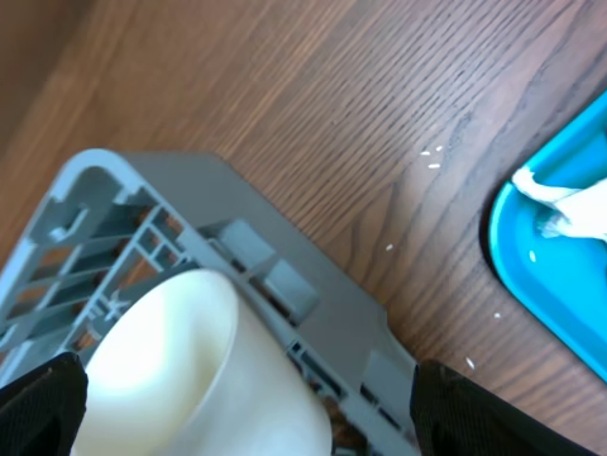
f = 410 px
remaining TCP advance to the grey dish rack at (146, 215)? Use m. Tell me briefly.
Around 0.189 m to go.

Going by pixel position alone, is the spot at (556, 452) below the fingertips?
Yes.

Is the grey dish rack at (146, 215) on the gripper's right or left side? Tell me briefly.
Left, no doubt.

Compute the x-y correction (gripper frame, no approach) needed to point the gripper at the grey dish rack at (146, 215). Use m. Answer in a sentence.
The gripper should go 0.072 m to the left and 0.045 m down.

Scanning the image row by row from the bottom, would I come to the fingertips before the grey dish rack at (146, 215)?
Yes.

